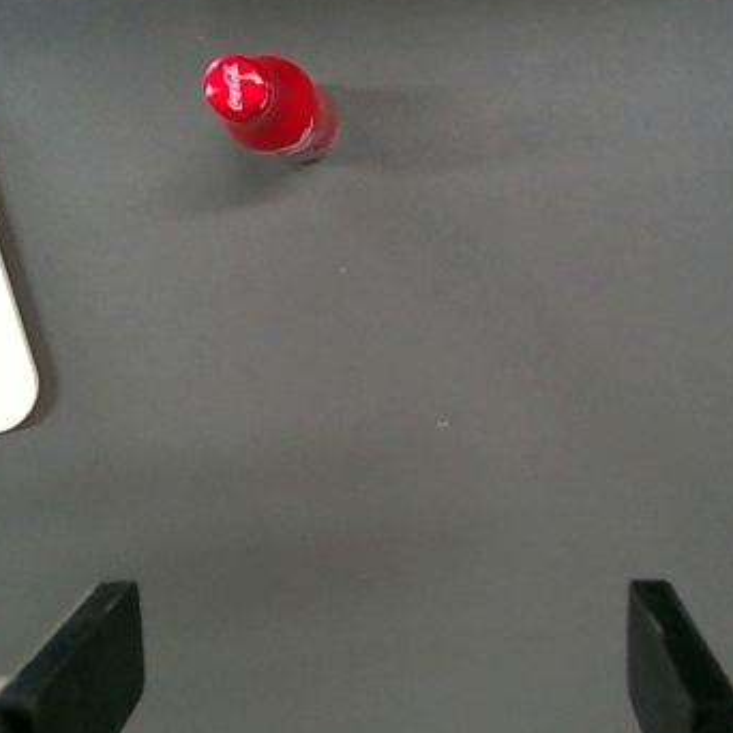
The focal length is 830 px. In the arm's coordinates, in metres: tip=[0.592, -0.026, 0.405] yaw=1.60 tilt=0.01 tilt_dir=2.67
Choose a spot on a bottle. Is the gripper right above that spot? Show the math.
Bottle: at (273, 108)
Where the gripper would land: (413, 320)
Error right in the picture ≈ -0.061 m
Error up in the picture ≈ 0.123 m
Picture right, in the arm's axes = (cos(yaw), sin(yaw)) = (cos(1.60), sin(1.60)) = (-0.029, 1.000)
Picture up, in the arm's axes = (-sin(yaw), cos(yaw)) = (-1.000, -0.029)
Move = error right × picture right + error up × picture up = -0.061 × (-0.029, 1.000) + 0.123 × (-1.000, -0.029) = (-0.121, -0.065) m
Target = tip + move = (0.592, -0.026) + (-0.121, -0.065) = (0.471, -0.091) m
Length of the move = √((-0.121)² + (-0.065)²) = 0.137 m
Lined up (within 0.02 m)? 0.137 ≥ 0.02, so no
